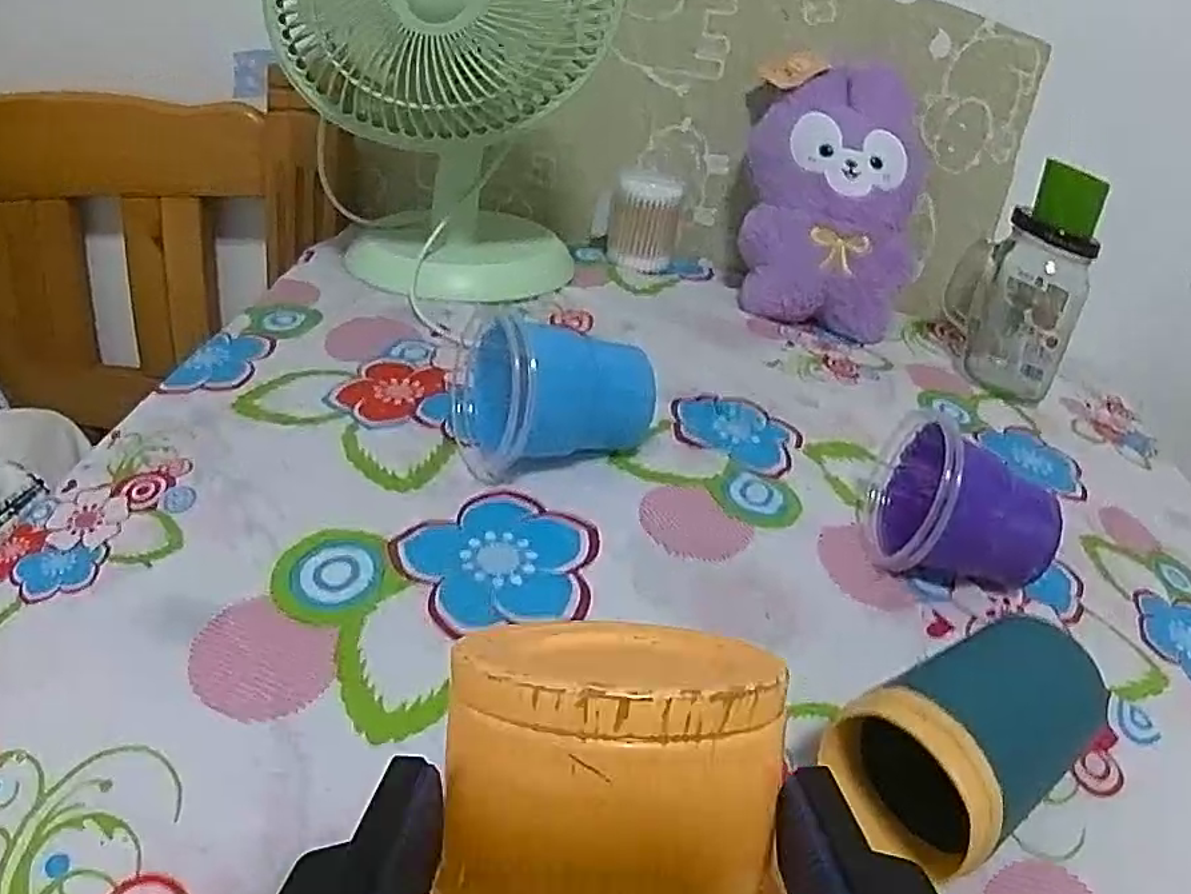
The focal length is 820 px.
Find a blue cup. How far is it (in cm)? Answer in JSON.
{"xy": [563, 415], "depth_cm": 36.0}
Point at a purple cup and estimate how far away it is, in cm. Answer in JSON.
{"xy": [970, 522], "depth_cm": 33.1}
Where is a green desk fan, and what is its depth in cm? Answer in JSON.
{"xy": [450, 48], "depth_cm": 39.5}
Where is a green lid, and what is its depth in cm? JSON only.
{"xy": [1071, 200], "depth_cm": 47.5}
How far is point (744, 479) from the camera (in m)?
0.411
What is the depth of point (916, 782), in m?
0.262
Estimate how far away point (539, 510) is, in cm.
36.7
